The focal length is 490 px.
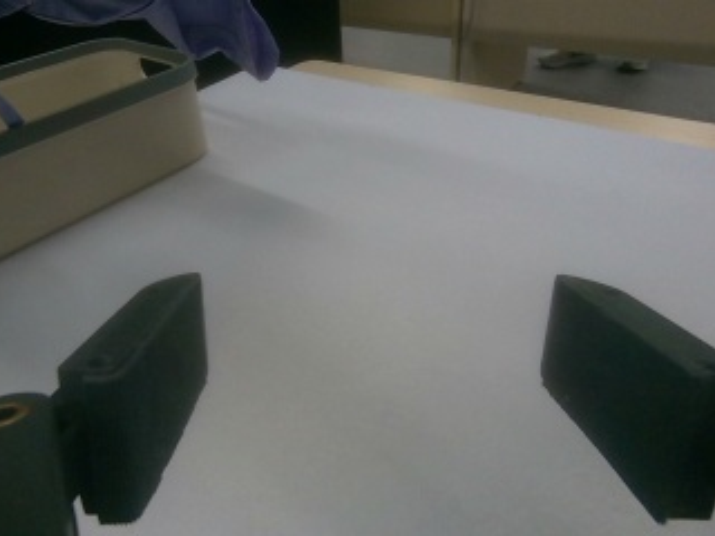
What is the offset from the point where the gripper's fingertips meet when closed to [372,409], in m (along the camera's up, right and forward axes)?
(-0.064, 0.005, 0.130)

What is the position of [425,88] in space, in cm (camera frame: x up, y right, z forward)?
(23.2, 8.7, 63.1)

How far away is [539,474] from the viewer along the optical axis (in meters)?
0.212

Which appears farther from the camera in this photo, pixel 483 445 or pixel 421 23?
pixel 421 23

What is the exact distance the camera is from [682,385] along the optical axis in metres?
0.070

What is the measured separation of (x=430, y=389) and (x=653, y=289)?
0.153 meters

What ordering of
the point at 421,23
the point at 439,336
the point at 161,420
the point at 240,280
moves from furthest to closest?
the point at 421,23, the point at 240,280, the point at 439,336, the point at 161,420

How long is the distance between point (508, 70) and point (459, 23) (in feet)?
1.094

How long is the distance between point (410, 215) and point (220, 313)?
0.159 m

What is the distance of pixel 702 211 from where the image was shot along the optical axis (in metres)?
0.349

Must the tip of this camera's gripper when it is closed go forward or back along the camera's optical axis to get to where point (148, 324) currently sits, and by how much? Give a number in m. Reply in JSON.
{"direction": "back", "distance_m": 0.039}

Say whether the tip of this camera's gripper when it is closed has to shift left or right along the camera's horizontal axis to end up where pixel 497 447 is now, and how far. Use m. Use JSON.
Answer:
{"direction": "right", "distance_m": 0.061}

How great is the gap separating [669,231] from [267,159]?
12.89 inches

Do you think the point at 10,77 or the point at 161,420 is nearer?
the point at 161,420

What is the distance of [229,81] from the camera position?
0.634 meters

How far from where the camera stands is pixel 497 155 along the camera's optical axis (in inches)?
17.05

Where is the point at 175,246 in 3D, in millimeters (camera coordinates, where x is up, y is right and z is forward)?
(16, -138, 360)

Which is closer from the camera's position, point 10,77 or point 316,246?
point 316,246

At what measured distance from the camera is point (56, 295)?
326 millimetres

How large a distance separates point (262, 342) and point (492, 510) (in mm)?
147

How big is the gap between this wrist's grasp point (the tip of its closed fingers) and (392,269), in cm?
21.4

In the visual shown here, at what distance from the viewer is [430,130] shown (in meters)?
0.479

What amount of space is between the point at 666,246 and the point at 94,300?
1.243ft

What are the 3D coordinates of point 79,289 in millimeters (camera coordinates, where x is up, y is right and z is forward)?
(-15, -196, 330)

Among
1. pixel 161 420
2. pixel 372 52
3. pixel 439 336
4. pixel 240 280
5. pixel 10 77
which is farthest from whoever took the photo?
pixel 372 52

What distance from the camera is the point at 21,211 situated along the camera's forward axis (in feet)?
1.158

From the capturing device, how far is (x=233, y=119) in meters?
0.536
